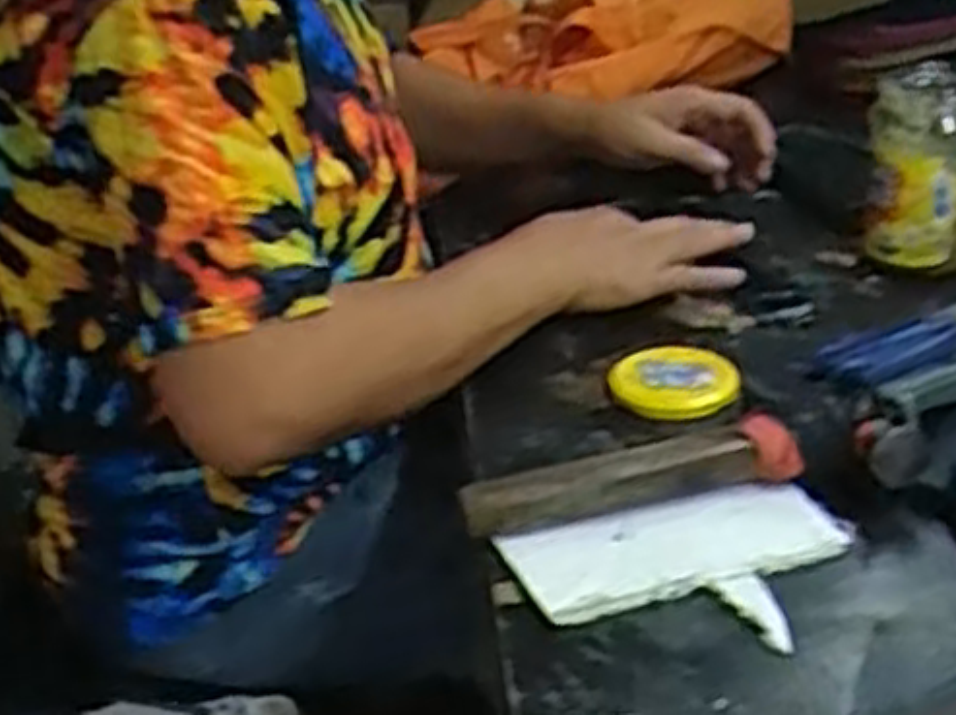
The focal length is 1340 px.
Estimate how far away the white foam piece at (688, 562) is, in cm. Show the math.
Edge pixels: (495, 546), (853, 530)
Real size ≈ 16.7 cm
Apparent size = √((853 - 495)² + (546 - 530)²) = 358 px
Depth = focal length × real size / apparent size = 1340 × 16.7 / 358 = 62.5 cm
